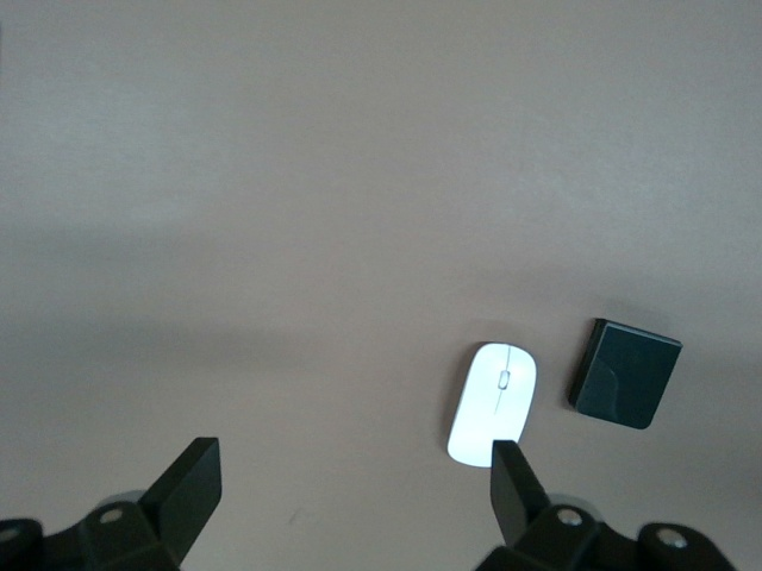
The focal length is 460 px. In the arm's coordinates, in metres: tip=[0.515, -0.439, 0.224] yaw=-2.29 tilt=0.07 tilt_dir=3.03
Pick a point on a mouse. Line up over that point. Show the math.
Mouse: at (493, 400)
Where the gripper would land: (362, 326)
Error right in the image ≈ 0.106 m
Error up in the image ≈ -0.059 m
Image right, in the arm's axes = (cos(yaw), sin(yaw)) = (cos(-2.29), sin(-2.29)) = (-0.659, -0.752)
Image up, in the arm's axes = (-sin(yaw), cos(yaw)) = (0.752, -0.659)
Move = error right × image right + error up × image up = 0.106 × (-0.659, -0.752) + (-0.059) × (0.752, -0.659) = (-0.114, -0.041) m
New position = tip + move = (0.515, -0.439) + (-0.114, -0.041) = (0.401, -0.480) m
Length of the move = √((-0.114)² + (-0.041)²) = 0.121 m
Lined up before moving (within 0.02 m)? 0.121 ≥ 0.02, so no
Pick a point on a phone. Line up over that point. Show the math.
Phone: at (625, 374)
Where the gripper would land: (362, 326)
Error right in the image ≈ 0.222 m
Error up in the image ≈ -0.045 m
Image right, in the arm's axes = (cos(yaw), sin(yaw)) = (cos(-2.29), sin(-2.29)) = (-0.659, -0.752)
Image up, in the arm's axes = (-sin(yaw), cos(yaw)) = (0.752, -0.659)
Move = error right × image right + error up × image up = 0.222 × (-0.659, -0.752) + (-0.045) × (0.752, -0.659) = (-0.180, -0.137) m
New position = tip + move = (0.515, -0.439) + (-0.180, -0.137) = (0.335, -0.576) m
Length of the move = √((-0.180)² + (-0.137)²) = 0.226 m
Lined up before moving (within 0.02 m)? 0.226 ≥ 0.02, so no
